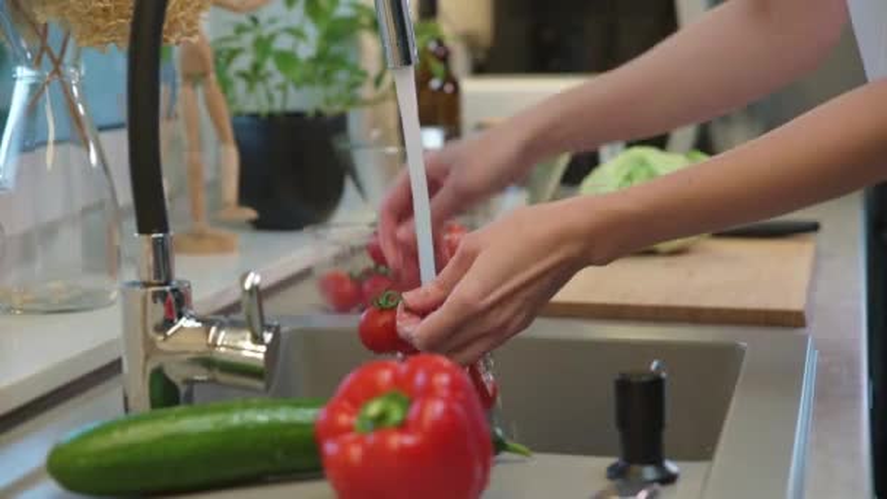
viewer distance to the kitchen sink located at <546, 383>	5.7 feet
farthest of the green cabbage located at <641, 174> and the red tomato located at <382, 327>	the green cabbage
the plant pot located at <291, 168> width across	0.4 feet
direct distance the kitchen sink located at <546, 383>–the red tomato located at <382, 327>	0.8 feet
